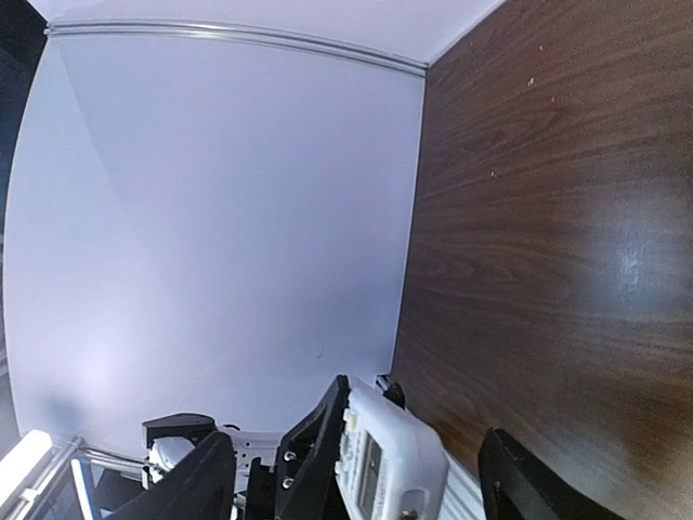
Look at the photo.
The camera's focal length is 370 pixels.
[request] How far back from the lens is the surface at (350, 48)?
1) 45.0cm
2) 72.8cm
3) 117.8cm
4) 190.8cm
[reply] 2
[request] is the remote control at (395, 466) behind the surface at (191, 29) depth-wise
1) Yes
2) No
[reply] 2
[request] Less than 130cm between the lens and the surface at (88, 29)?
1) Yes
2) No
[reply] 1
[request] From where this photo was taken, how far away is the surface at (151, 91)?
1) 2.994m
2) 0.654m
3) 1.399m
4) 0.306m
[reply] 2
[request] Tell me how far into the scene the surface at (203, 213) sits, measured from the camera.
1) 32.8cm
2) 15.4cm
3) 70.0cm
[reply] 3
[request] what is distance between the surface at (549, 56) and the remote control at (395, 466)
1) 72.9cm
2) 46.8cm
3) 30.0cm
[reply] 2
